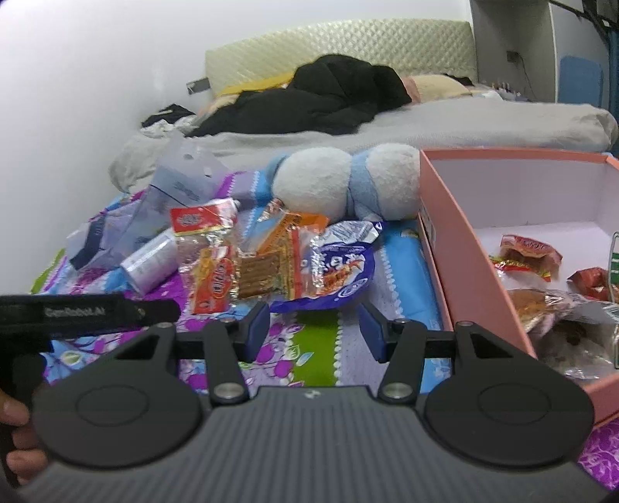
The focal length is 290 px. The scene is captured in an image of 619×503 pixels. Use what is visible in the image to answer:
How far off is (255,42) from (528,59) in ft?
6.090

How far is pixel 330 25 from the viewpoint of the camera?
1.425 meters

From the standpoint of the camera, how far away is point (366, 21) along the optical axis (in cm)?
139.4

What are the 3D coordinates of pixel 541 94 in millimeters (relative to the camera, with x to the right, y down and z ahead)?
(1522, -966, 1282)

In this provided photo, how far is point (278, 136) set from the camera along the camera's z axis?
62.8 cm

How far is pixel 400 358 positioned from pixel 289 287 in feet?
0.795

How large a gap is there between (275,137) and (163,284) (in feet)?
1.349

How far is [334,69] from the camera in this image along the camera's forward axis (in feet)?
2.560

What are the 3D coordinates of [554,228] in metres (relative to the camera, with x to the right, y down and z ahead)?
(0.354, -0.016, 0.313)

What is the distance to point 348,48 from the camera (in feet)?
4.898

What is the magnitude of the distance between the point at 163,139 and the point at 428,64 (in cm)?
162.0

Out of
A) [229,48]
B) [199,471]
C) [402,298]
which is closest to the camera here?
[199,471]

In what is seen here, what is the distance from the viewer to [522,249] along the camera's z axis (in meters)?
0.274

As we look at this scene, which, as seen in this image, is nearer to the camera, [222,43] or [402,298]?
[402,298]

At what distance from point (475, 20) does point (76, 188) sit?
257.5cm

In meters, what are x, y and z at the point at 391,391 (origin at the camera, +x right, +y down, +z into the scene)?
(0.017, 0.034, 0.056)

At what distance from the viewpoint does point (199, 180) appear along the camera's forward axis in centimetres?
43.7

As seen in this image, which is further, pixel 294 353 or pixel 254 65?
pixel 254 65

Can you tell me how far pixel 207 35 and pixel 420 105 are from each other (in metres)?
1.590

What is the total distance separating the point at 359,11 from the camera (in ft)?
4.592

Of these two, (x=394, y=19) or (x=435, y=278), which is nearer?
(x=435, y=278)

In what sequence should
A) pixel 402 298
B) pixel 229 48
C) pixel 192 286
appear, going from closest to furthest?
pixel 402 298
pixel 192 286
pixel 229 48

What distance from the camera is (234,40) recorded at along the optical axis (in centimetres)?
152.1
